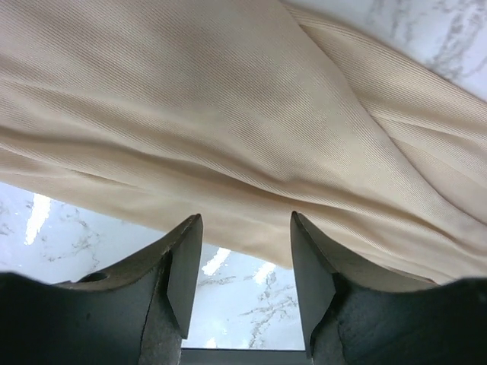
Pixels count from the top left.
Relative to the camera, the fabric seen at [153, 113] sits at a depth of one hundred sixty-three millimetres.
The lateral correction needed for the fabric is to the left.
